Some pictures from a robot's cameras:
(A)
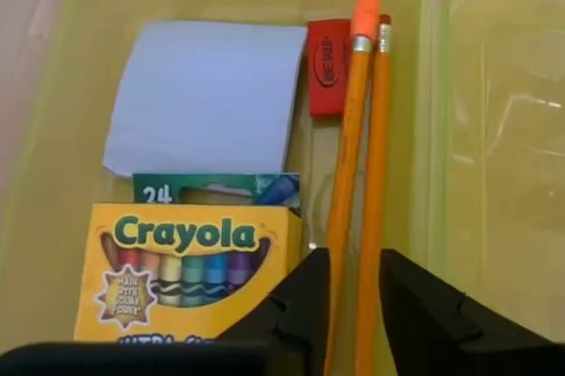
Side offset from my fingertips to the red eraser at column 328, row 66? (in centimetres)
0.8 cm to the left
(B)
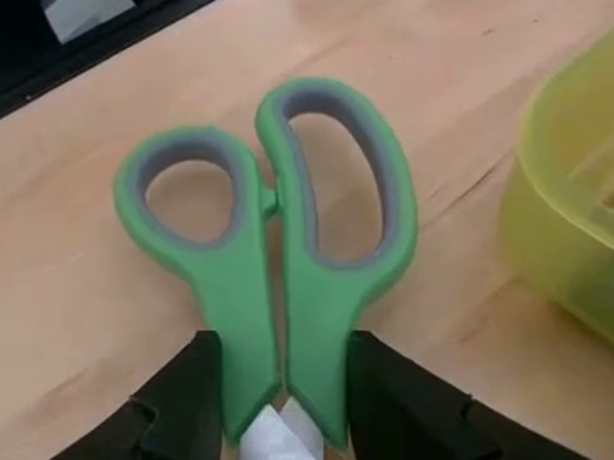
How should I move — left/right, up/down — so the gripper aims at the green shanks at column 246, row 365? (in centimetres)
0.9 cm to the left / 0.6 cm down
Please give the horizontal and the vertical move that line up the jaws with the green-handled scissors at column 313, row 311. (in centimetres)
0.6 cm to the right / 0.3 cm up
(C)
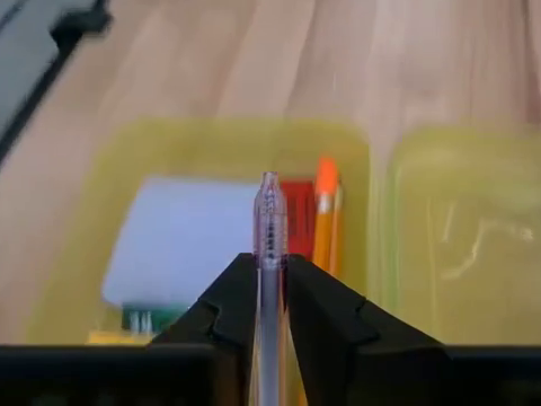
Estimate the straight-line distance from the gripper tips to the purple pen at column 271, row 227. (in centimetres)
1.2 cm
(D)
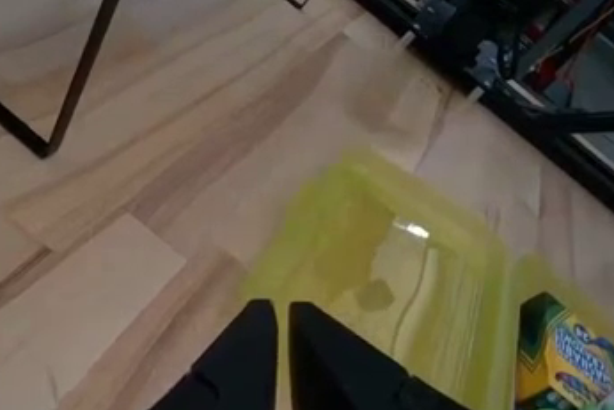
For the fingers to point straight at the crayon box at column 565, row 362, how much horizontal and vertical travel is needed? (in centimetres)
19.6 cm to the right / 14.2 cm down
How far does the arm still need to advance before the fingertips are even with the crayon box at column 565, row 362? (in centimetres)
21.0 cm
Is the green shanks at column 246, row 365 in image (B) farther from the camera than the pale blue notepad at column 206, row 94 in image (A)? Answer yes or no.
no
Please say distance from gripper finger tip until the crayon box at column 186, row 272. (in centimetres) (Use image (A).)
5.9 cm
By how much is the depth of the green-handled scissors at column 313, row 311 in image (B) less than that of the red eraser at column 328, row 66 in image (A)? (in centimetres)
4.1 cm
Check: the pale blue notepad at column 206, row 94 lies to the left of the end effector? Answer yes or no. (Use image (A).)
yes
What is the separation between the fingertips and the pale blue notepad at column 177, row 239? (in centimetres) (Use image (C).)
8.7 cm
